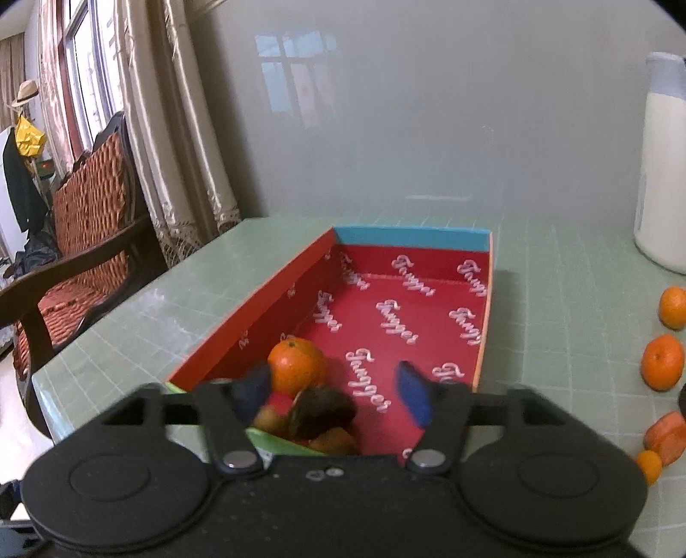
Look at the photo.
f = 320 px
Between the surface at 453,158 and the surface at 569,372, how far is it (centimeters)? about 36.3 cm
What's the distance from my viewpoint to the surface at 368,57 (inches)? about 15.8 in
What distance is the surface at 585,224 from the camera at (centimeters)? about 36.0 cm
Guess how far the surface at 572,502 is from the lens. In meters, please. about 0.036 m
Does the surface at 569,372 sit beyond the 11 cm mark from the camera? yes
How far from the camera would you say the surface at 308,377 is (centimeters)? about 20.3 cm
